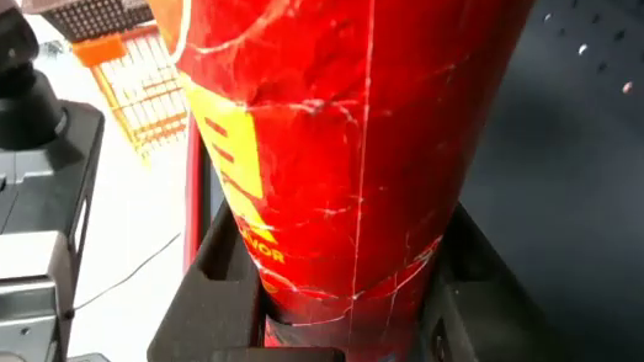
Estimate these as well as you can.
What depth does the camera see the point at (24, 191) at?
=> Close to 0.420 m.
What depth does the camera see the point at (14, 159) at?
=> Close to 0.433 m.
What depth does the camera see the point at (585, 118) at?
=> Close to 0.283 m.
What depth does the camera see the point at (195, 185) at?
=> Close to 0.265 m.
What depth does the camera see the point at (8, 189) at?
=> Close to 0.418 m.
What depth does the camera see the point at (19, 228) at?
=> Close to 0.391 m.
